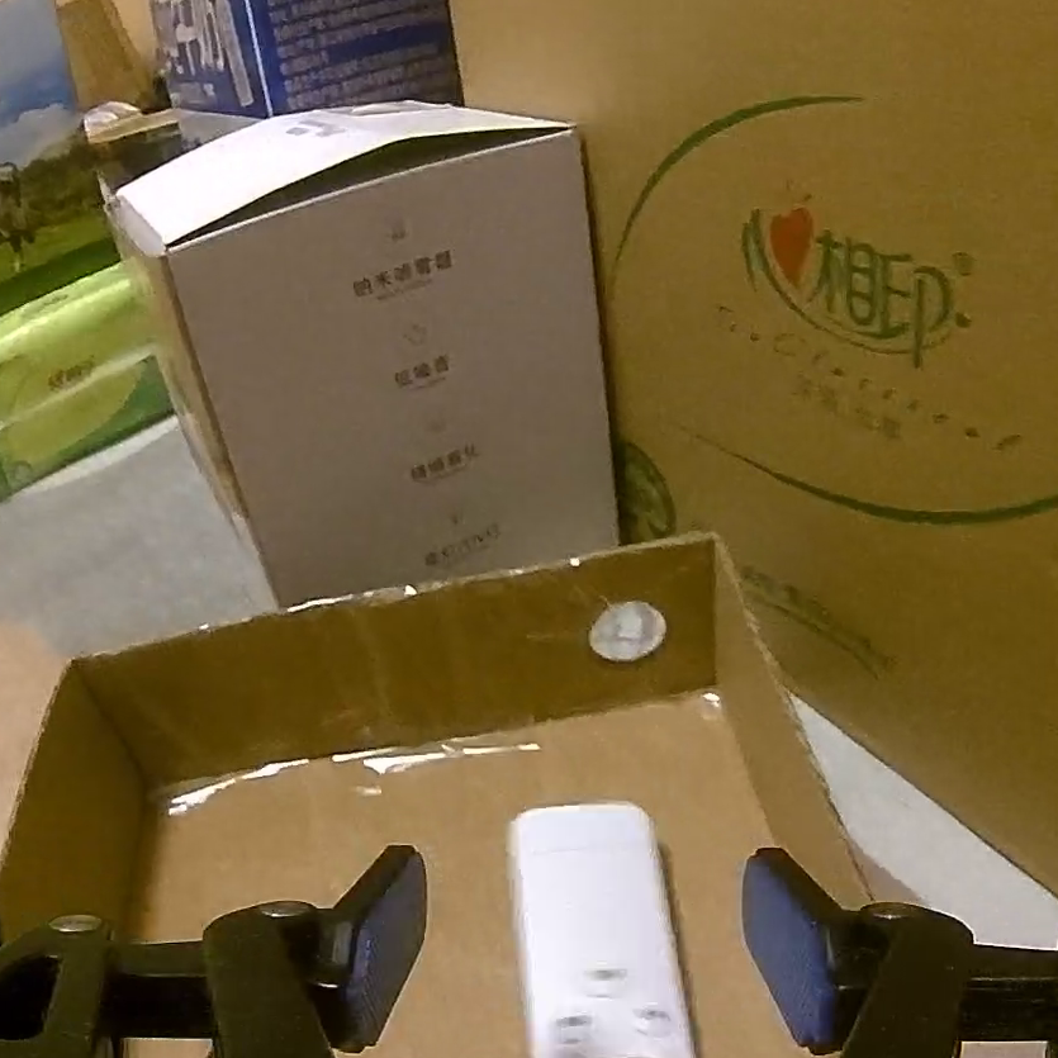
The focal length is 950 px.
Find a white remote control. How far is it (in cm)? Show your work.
Location: (603, 996)
Edge pixels: (522, 978), (677, 960)
Size in the image = sqrt((677 - 522)^2 + (978 - 960)^2) = 156 px
True size ≈ 4.0 cm
Distance from the camera = focal length * true size / size in the image = 950 * 4.0 / 156 = 24.4 cm
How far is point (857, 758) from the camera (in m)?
0.299
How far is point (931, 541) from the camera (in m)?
0.229
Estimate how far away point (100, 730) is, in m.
0.280
